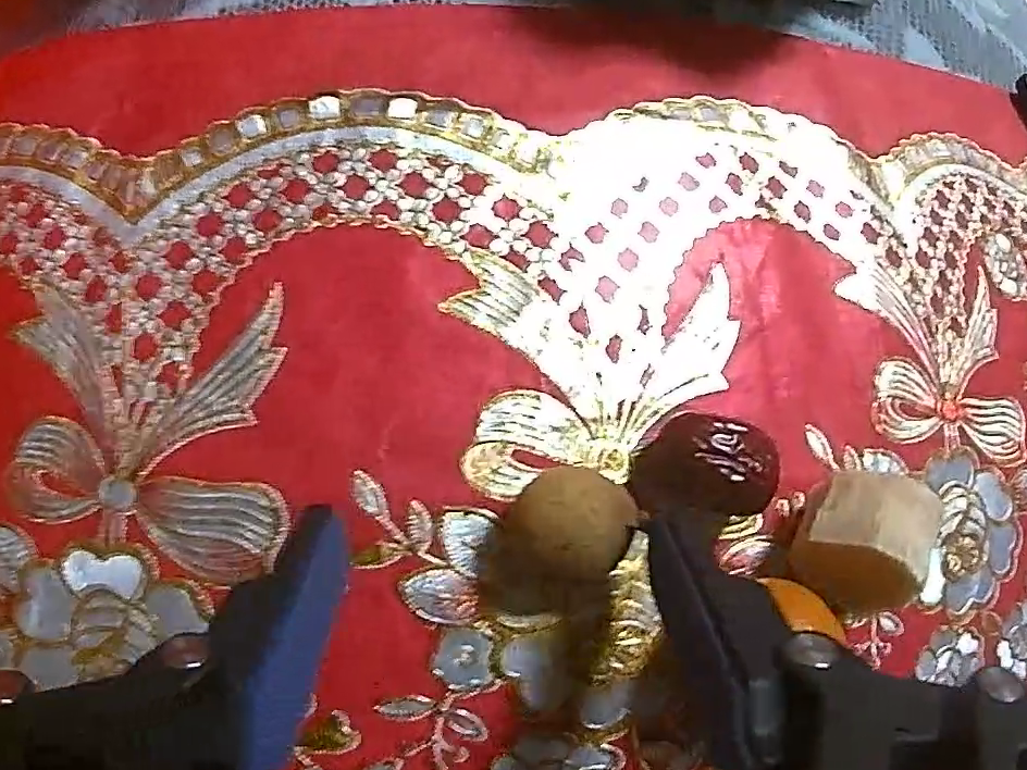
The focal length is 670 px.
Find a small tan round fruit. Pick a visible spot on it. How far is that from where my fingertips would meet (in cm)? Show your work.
Where the fingertips would meet: pixel (496, 519), depth ≈ 13.1 cm
Small tan round fruit: pixel (573, 519), depth ≈ 11.7 cm
Forward = object depth - fingertip depth = 11.7 - 13.1 = -1.4 cm
Right of the fingertips ≈ 1.4 cm
Down from the fingertips ≈ -0.4 cm
Total distance = sqrt(forward^2 + right^2 + down^2) = sqrt((-1.4)^2 + 1.4^2 + (-0.4)^2) = 2.0 cm
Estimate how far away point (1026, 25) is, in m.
0.26
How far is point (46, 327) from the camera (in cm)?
13.3
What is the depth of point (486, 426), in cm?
14.2
